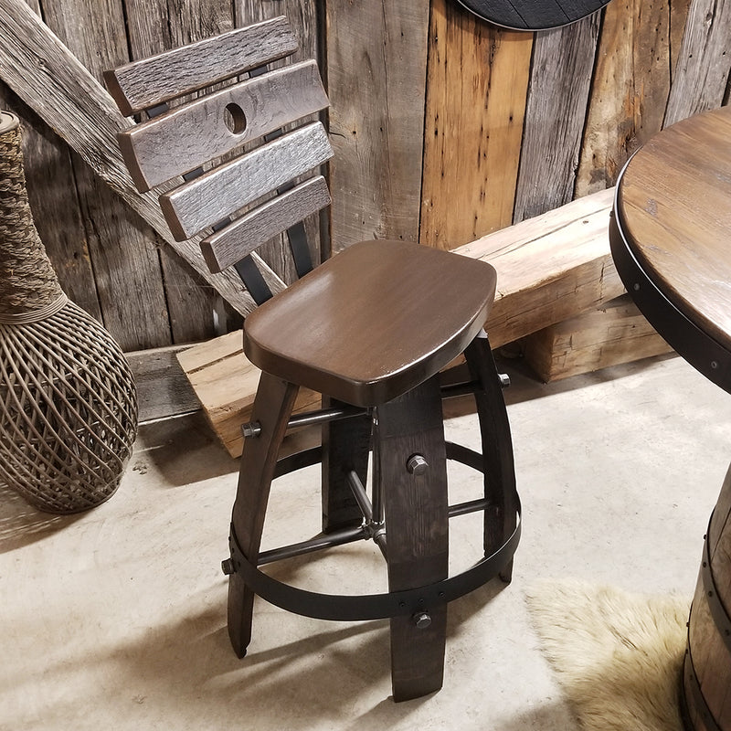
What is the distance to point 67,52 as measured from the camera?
170 cm

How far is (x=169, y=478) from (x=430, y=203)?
3.40 feet

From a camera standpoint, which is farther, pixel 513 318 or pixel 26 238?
pixel 513 318

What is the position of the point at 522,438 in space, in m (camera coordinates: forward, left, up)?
(2.16, -0.43, -0.20)

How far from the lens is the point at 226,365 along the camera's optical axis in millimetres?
2064

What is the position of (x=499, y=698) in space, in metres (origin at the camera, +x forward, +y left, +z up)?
(1.51, -0.26, -0.64)

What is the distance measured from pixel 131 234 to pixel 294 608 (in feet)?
3.55

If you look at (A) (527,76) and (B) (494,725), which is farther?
(A) (527,76)

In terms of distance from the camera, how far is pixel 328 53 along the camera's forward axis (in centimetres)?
190

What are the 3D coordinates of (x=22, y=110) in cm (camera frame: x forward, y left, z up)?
(176, 77, 58)

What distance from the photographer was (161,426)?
2227 mm

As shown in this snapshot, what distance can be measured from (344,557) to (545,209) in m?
1.24

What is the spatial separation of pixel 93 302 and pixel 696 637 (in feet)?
5.25

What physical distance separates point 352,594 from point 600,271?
1.12 metres

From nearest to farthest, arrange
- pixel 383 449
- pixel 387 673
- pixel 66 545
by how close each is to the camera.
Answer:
pixel 383 449 < pixel 387 673 < pixel 66 545

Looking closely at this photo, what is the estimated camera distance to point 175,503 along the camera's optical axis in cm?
196

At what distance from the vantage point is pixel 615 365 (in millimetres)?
2438

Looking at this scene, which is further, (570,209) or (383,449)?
(570,209)

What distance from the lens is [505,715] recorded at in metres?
1.47

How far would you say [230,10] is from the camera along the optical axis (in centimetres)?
179

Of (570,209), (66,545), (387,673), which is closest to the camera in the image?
(387,673)

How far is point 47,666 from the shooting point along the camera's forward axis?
1567mm

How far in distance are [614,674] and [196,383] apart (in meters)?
1.19
